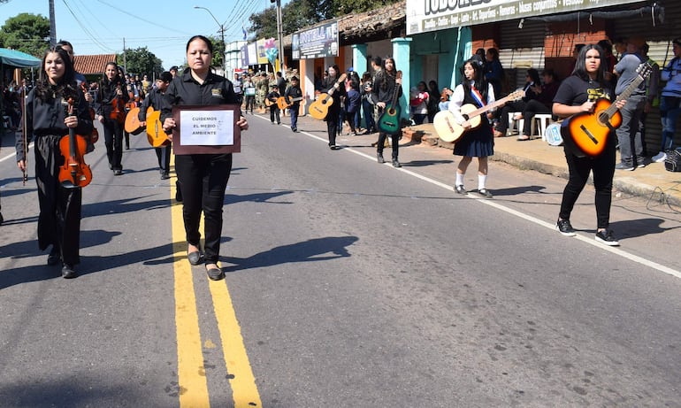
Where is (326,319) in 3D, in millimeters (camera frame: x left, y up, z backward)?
(92, -776, -4637)

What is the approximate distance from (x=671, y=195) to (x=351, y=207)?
416 cm

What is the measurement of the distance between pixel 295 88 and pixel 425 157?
6.96m

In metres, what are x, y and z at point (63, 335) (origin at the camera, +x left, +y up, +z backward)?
(1.75, -0.83, -4.37)

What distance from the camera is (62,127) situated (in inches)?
221

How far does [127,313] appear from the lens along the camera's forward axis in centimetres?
475

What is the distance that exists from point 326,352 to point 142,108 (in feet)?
23.9

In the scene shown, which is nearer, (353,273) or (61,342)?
(61,342)

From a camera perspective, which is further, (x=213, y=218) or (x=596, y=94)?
(x=596, y=94)

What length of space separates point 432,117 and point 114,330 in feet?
59.2

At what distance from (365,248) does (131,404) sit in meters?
3.45

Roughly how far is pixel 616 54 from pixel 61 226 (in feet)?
39.7

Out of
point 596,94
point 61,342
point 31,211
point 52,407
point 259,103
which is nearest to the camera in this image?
point 52,407

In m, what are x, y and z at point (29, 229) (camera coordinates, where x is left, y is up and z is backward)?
(3.42, -0.28, -7.62)

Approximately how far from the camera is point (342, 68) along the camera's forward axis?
32.7m

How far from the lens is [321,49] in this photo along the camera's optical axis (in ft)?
89.1

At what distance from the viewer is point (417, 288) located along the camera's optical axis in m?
5.35

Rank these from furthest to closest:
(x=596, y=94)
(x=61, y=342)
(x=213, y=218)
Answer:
(x=596, y=94) → (x=213, y=218) → (x=61, y=342)

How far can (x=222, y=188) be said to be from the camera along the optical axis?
5.56m

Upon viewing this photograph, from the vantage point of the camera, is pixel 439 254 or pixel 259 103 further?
pixel 259 103

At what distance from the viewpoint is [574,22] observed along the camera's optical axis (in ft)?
49.8

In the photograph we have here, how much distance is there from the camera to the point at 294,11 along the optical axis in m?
72.3

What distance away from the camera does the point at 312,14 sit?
221 ft
